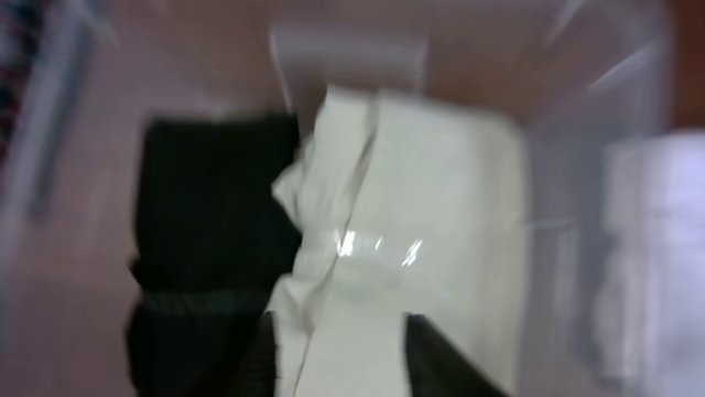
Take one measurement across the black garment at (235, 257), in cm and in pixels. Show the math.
Physical size ≈ 9.8 cm
Endpoints: (139, 251), (292, 261)
Apparent size = √((292 - 139)² + (261 - 251)²) = 153 px
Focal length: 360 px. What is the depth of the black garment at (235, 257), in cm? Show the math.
Distance from the camera = focal length × physical size / apparent size = 360 × 9.8 / 153 = 23.1 cm
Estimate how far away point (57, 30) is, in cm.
33.7
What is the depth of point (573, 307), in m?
0.26
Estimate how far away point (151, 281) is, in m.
0.22
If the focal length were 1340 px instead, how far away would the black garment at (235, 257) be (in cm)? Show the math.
Distance from the camera = focal length × physical size / apparent size = 1340 × 9.8 / 153 = 85.8 cm
